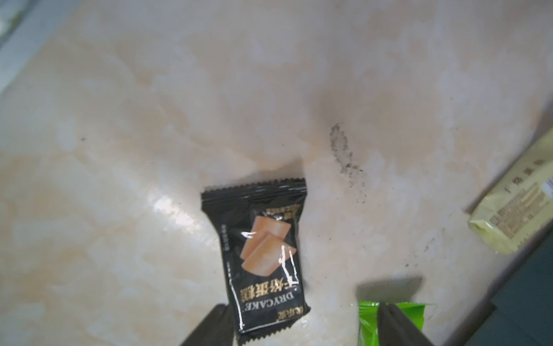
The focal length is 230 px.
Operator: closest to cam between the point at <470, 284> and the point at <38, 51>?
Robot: the point at <38, 51>
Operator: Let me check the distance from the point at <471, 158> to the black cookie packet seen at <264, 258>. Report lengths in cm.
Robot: around 14.3 centimeters
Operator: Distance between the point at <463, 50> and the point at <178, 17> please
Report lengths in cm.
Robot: around 14.7 centimeters
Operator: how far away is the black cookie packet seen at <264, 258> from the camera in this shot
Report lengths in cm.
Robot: around 12.5 centimeters
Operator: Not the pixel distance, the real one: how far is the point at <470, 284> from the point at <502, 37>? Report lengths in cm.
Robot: around 16.4 centimeters
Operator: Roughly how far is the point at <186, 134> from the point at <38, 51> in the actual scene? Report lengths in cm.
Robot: around 6.1 centimeters
